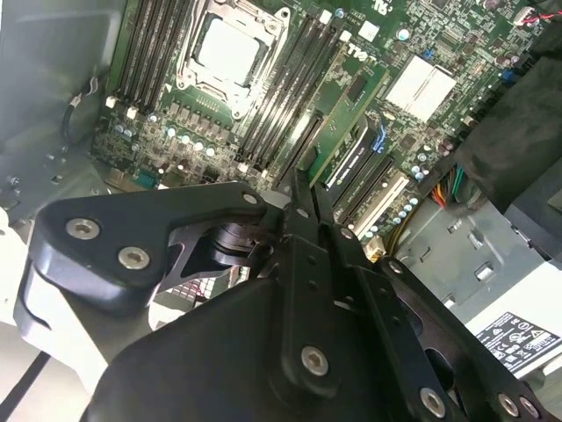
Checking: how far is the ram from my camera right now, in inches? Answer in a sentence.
The camera is separated from the ram by 6.5 inches.

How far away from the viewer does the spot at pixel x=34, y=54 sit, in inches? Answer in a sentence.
From where the picture was taken, the spot at pixel x=34, y=54 is about 8.3 inches away.

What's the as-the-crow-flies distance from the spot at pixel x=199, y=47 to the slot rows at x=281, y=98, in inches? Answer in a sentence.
A straight line from the spot at pixel x=199, y=47 to the slot rows at x=281, y=98 would be 3.2 inches long.

